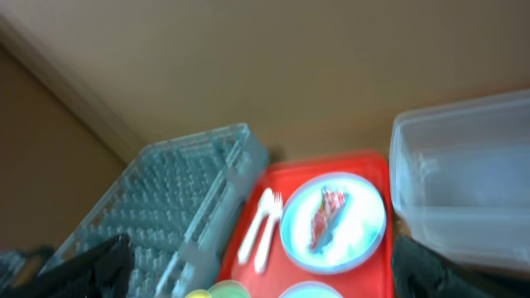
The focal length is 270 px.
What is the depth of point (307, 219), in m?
0.50
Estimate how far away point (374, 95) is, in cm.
60.7
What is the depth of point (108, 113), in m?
1.00
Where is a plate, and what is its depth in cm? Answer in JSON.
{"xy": [356, 233], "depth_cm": 43.3}
